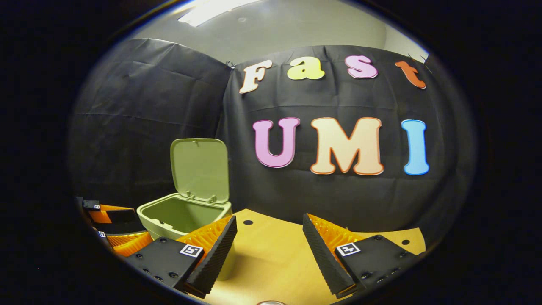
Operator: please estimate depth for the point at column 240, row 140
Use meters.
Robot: The camera is 0.884m from the point at column 240, row 140.
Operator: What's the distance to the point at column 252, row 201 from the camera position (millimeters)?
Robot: About 828mm.
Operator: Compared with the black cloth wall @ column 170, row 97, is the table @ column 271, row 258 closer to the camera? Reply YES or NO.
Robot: YES
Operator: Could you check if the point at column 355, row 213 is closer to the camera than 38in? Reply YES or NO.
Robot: YES
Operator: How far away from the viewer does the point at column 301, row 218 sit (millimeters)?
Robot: About 665mm from the camera.
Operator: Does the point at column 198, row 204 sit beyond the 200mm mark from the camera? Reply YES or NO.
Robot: YES
